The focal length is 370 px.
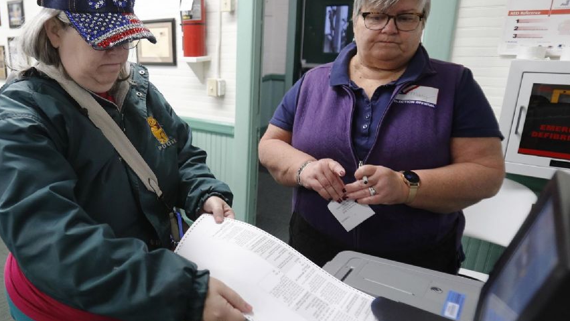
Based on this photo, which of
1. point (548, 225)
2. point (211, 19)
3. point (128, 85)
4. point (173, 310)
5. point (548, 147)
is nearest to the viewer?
point (548, 225)

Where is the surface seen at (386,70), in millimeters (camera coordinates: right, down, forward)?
(331, -292, 1204)

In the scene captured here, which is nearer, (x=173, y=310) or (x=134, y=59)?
(x=173, y=310)

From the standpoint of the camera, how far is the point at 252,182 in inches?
113

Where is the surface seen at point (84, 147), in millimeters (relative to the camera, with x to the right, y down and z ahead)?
(-468, -29, 855)

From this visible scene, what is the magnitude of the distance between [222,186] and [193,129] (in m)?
1.94

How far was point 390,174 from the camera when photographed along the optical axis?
0.98 meters

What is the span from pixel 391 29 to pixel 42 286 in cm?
110

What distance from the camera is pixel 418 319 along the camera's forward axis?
2.30ft

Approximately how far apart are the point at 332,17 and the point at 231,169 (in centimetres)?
314

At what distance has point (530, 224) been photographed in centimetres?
54

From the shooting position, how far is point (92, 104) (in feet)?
3.02

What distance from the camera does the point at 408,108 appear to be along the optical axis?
1.12 m

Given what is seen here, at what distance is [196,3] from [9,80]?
1939 millimetres

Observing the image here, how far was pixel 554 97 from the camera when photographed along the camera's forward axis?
5.68ft

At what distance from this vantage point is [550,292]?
0.33m

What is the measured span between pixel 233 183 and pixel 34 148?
218 cm

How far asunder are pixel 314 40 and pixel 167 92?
2800 mm

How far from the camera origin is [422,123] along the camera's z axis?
110 cm

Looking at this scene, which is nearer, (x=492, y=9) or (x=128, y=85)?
(x=128, y=85)

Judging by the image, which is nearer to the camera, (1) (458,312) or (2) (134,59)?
(1) (458,312)

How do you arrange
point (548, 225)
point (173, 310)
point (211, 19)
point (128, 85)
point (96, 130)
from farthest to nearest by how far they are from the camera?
point (211, 19) → point (128, 85) → point (96, 130) → point (173, 310) → point (548, 225)

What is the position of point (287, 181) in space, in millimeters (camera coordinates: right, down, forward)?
(9, 69, 1220)
